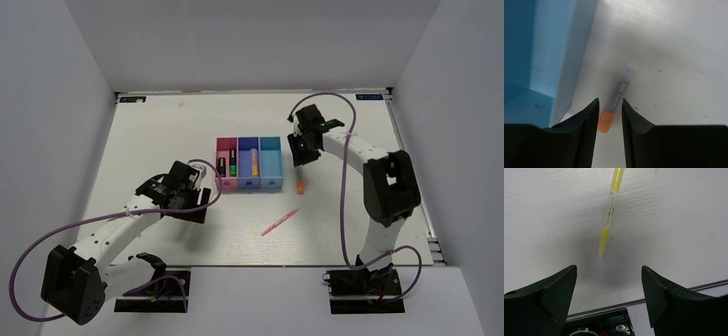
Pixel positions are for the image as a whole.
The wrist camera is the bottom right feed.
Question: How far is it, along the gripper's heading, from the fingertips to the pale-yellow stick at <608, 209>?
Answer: Approx. 7.5cm.

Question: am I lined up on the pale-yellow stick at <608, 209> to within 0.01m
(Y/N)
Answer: N.

